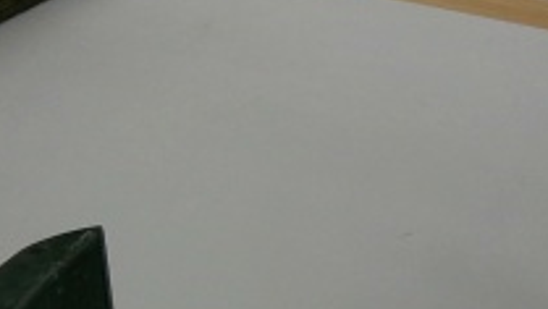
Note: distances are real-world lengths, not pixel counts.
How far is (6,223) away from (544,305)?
0.852ft

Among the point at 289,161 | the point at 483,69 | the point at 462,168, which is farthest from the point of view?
the point at 483,69

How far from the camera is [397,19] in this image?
16.79 inches

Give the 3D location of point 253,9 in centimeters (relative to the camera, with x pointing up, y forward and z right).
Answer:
(11.4, 46.7, -1.5)

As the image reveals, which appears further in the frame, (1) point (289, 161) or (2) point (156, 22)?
(2) point (156, 22)

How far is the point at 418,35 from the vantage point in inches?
15.91

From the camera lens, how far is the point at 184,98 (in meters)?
0.375

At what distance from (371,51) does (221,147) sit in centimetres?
13.5

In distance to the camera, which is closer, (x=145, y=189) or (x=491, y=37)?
(x=145, y=189)

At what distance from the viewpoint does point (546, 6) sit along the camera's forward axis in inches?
17.66

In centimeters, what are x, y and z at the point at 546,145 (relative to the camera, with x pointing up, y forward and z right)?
(0.5, 29.4, 14.5)

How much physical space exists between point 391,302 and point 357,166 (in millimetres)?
90

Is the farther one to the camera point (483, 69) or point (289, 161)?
point (483, 69)

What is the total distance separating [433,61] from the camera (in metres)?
0.374

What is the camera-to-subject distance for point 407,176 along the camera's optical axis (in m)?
0.289

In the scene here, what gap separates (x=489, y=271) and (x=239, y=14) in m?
0.303

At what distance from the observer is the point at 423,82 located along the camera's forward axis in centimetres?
35.6

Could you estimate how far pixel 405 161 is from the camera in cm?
29.9

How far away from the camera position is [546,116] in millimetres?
313

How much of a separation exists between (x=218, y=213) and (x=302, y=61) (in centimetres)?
15.0

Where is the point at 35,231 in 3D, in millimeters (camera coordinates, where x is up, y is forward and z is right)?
(-39, 293, -118)

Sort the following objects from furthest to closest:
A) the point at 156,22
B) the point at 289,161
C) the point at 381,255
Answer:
the point at 156,22, the point at 289,161, the point at 381,255

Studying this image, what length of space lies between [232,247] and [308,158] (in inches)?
2.84
